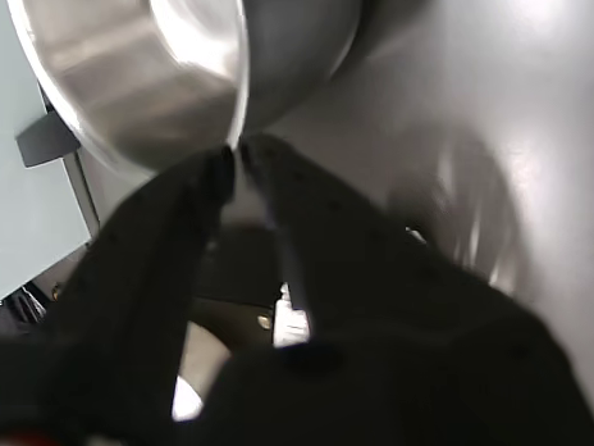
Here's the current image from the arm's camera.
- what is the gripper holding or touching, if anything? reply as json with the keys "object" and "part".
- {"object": "shiny metal pot or bowl", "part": "rim"}
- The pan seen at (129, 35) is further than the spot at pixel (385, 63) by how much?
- About 7.0 cm.
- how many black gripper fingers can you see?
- there are two black gripper fingers.
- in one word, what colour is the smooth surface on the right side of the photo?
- grey
